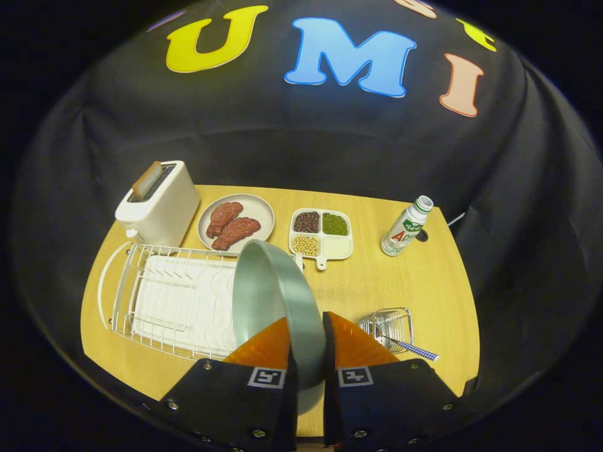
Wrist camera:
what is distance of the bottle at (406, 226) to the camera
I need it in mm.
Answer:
Roughly 409 millimeters
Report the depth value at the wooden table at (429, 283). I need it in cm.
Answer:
Roughly 44.6 centimeters
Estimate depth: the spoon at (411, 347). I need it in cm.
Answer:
Roughly 25.7 centimeters
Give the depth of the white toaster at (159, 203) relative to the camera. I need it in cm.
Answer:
Roughly 37.0 centimeters
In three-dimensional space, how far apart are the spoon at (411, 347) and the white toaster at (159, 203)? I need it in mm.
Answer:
Roughly 590 millimeters
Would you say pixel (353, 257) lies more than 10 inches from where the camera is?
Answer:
Yes
